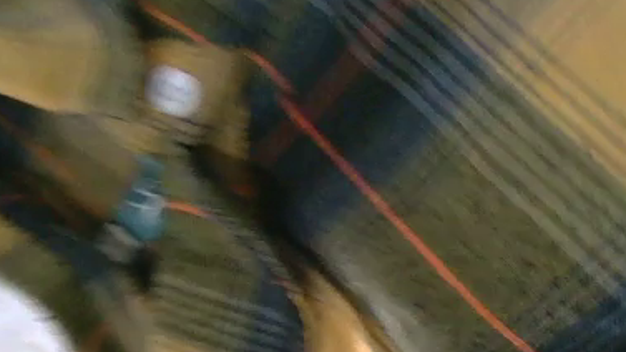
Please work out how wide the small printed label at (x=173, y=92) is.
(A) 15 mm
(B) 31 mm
A
